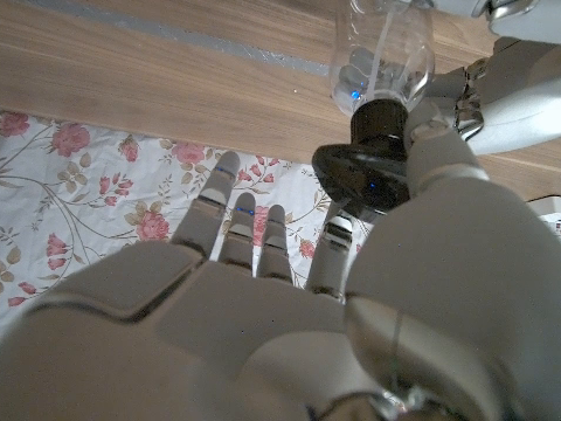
The depth of the spot at pixel (143, 135) is 542 millimeters.
Comparing the spot at pixel (5, 130) and the spot at pixel (257, 45), the smaller distance from the camera belongs to the spot at pixel (257, 45).
The distance separating the spot at pixel (130, 40) and the spot at pixel (217, 83) is roughly 103 millimeters.
The spot at pixel (75, 30) is at a depth of 326 millimeters.
The spot at pixel (217, 83) is at a depth of 377 millimeters.
The estimated distance from the spot at pixel (75, 30) to the spot at pixel (11, 115) is 307 millimeters.
